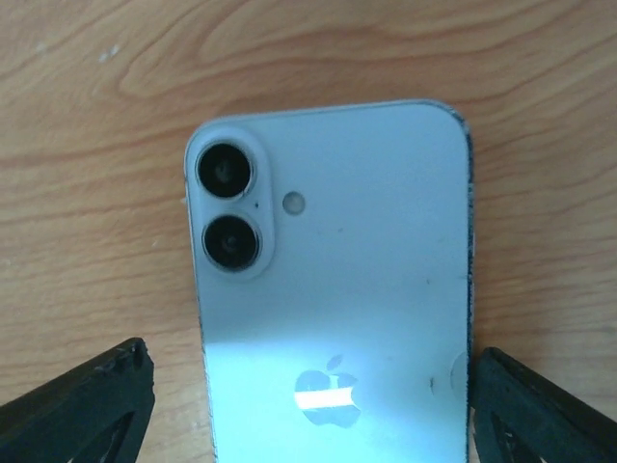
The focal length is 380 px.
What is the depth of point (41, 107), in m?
0.114
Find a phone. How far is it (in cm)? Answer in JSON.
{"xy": [331, 214], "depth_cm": 8.1}
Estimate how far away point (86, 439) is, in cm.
6.8
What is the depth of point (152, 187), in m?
0.109
